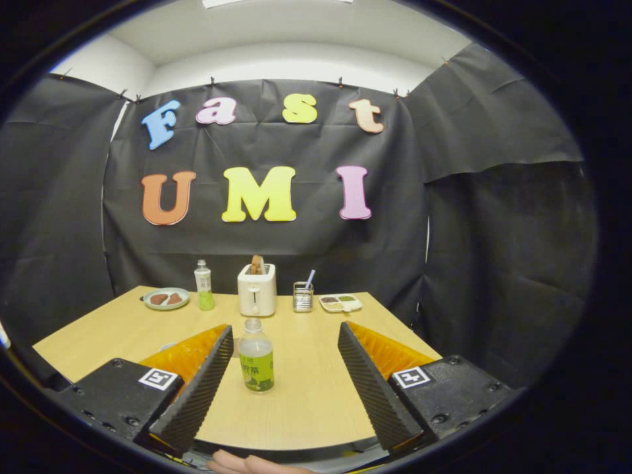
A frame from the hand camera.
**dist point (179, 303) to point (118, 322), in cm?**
28

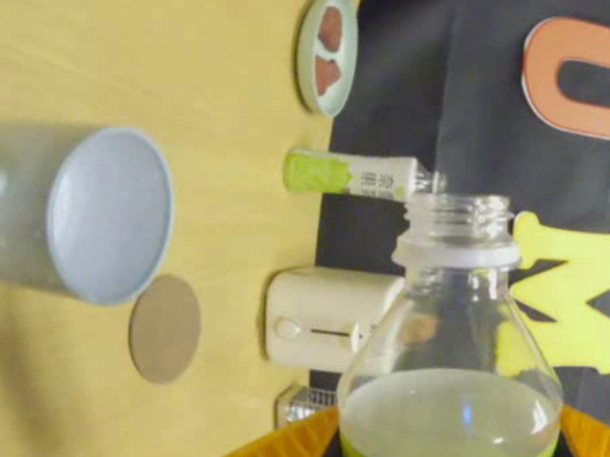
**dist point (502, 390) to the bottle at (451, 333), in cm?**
2

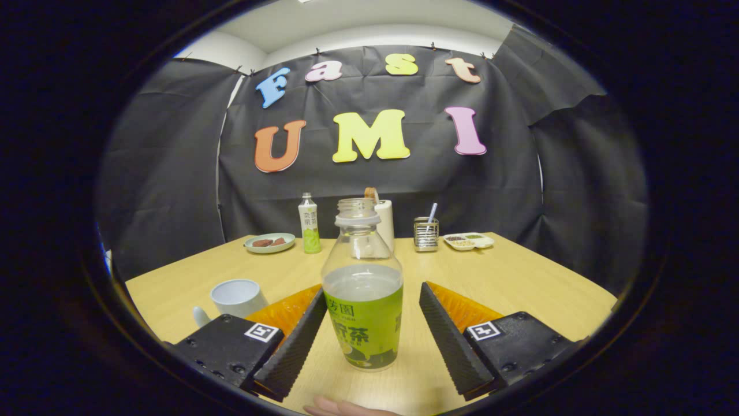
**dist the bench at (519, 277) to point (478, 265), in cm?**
13

